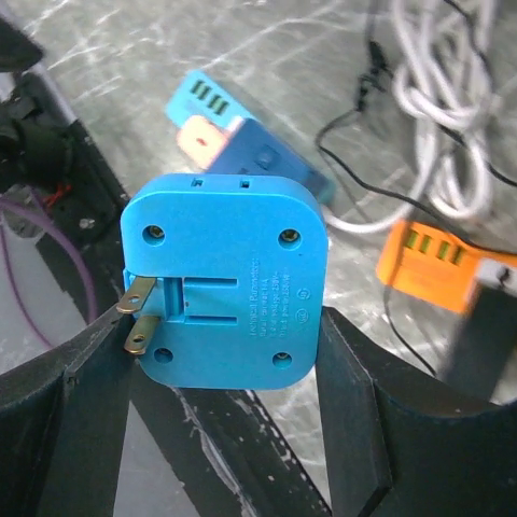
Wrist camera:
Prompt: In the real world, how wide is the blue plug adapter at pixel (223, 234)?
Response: Approximately 55 millimeters

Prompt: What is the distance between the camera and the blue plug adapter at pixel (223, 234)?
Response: Approximately 122 millimeters

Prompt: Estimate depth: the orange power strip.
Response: Approximately 318 millimeters

